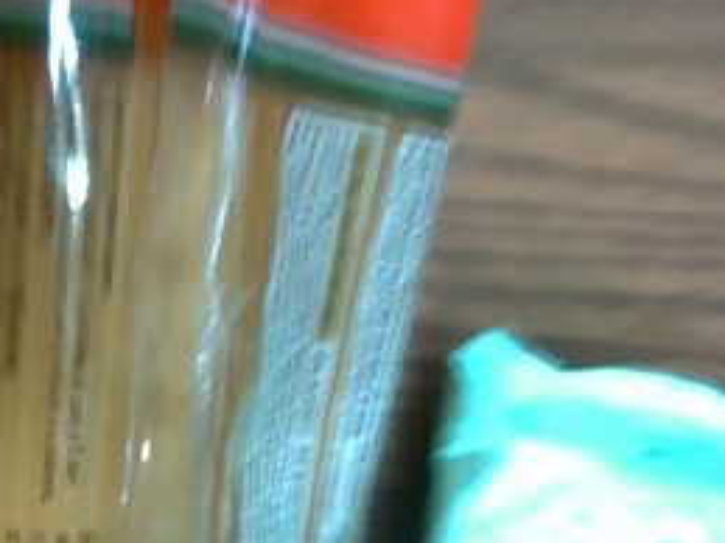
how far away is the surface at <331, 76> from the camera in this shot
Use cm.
10.6 centimeters
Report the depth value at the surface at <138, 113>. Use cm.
9.3 centimeters
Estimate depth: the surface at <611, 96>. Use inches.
6.7 inches
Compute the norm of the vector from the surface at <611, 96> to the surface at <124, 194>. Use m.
0.102 meters
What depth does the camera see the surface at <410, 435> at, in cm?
16.4 centimeters
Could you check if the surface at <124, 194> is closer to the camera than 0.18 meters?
yes
